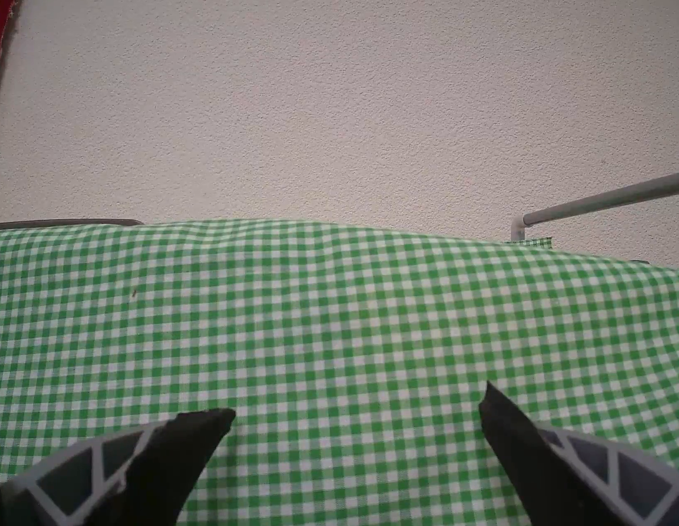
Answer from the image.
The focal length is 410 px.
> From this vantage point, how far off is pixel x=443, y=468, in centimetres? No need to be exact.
12 cm
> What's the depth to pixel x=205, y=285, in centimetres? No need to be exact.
15 cm
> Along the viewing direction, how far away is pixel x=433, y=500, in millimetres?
111 mm
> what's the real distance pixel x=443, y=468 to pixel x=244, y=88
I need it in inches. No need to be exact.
19 in
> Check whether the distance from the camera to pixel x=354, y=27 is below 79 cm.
Yes
